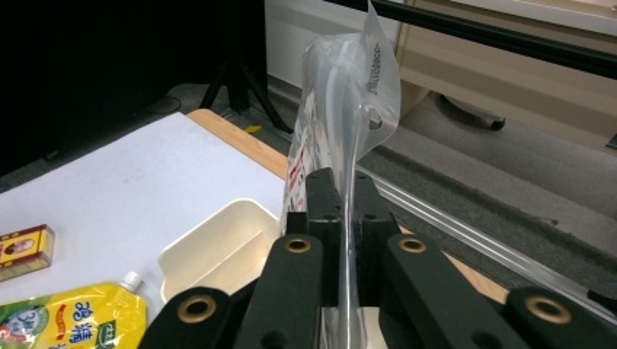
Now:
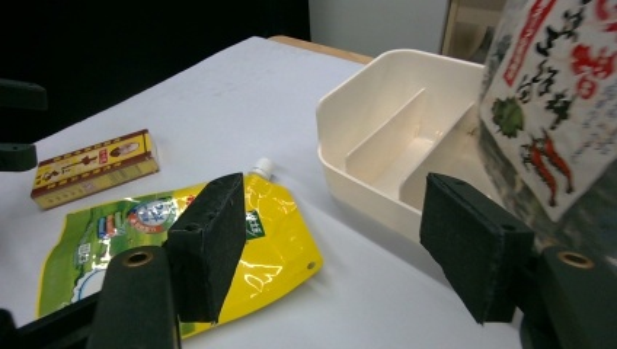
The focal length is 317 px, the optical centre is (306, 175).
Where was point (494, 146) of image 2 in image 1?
hidden
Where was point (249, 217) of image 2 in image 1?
[107, 327]
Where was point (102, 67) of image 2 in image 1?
[51, 85]
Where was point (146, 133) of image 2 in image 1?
[44, 228]
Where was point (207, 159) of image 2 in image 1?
[94, 257]
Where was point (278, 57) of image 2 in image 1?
[190, 143]
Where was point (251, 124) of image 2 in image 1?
[142, 221]
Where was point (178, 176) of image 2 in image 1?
[65, 274]
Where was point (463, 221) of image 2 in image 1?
on the gripper
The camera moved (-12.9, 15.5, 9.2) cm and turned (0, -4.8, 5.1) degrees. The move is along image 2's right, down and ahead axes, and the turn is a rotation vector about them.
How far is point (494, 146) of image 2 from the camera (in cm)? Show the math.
Match in image 1: hidden, so can't triangulate
Depth by eye ≈ 22.9 cm
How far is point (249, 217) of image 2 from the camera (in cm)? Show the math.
Match in image 1: (107, 327)
Lens distortion: small
Without the rotation = (107, 327) rotated by (0, 4.8, -5.1) degrees = (156, 335)
Disparity in y = 335 − 217 = 118 px
Pixels from centre = 335 − 175 = 160 px
Depth = (focal length × move down − pixels from centre × move ahead) ÷ disparity = (317 × 15.5 − 160 × 9.2) ÷ 118 = (4913.5 − 1472) ÷ 118 = 3441.5 ÷ 118 = 29.2 cm
